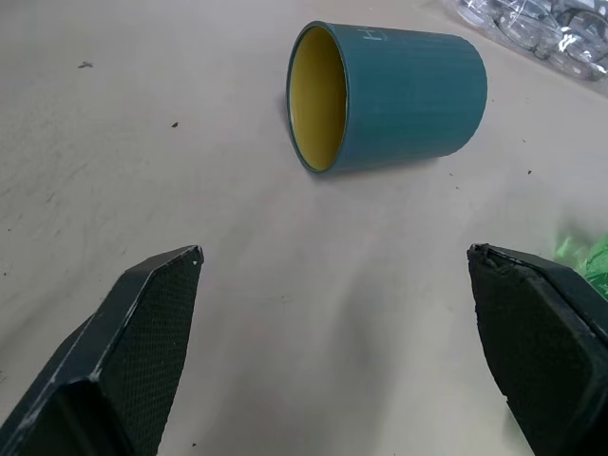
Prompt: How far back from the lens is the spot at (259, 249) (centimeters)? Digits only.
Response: 17.4

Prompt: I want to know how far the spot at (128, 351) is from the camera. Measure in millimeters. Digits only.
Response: 63

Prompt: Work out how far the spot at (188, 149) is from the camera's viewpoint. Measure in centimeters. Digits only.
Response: 20.4

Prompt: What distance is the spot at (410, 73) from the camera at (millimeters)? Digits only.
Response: 185

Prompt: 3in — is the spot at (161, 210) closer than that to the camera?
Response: No

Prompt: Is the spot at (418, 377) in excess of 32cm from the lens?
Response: No

